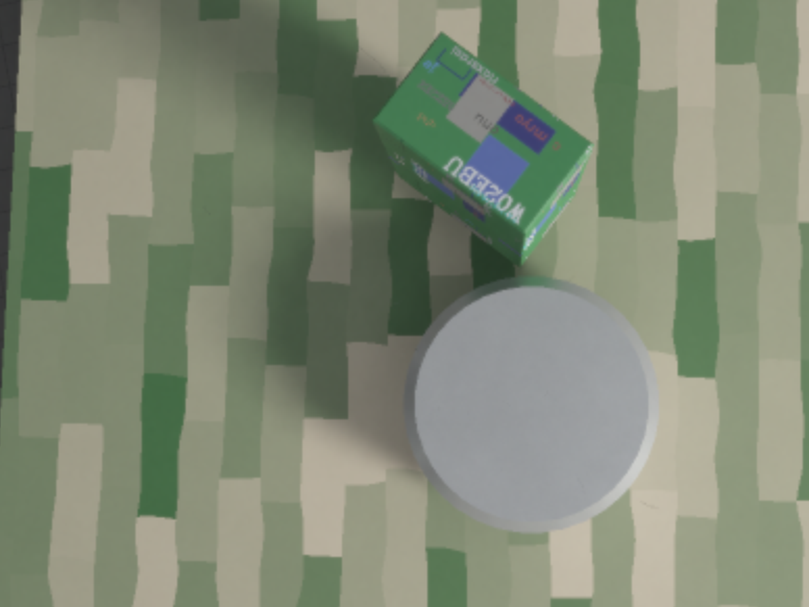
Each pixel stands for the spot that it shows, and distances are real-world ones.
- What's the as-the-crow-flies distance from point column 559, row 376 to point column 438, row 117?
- 10 cm
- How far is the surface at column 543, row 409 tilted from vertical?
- 90 degrees
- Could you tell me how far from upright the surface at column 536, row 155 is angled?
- 90 degrees
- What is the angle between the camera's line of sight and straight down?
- 7 degrees
